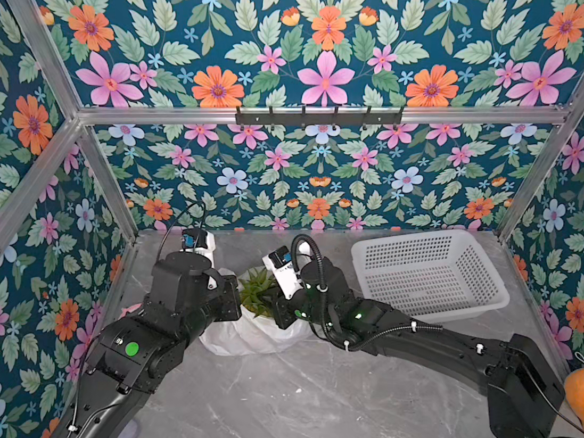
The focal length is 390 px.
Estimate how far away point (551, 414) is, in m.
0.485
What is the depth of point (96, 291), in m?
1.084
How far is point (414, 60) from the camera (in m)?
0.866
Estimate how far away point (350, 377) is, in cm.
93.2
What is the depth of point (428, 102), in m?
0.941
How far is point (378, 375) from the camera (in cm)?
93.6
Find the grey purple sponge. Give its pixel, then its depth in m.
(128, 435), 0.829 m
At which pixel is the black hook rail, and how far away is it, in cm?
(369, 117), 93.1 cm
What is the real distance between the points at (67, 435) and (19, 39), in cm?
81.2
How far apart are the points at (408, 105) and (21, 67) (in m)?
0.844
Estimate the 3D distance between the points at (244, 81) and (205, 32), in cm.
12.4
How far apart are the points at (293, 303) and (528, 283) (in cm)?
81.9
